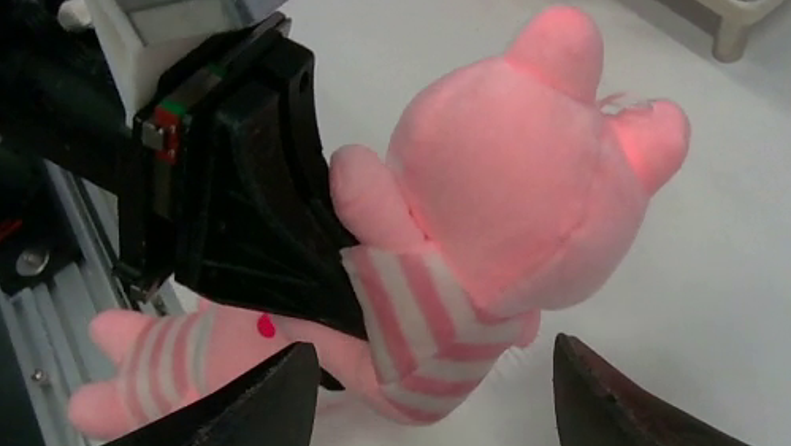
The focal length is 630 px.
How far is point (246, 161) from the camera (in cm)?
19.9
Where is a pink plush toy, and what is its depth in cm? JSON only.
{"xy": [501, 210], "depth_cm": 22.7}
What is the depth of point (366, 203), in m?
0.239
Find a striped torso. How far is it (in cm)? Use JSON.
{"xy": [433, 345], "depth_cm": 24.2}
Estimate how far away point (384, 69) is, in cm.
55.6
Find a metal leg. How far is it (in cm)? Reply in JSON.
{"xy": [733, 35], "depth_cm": 46.8}
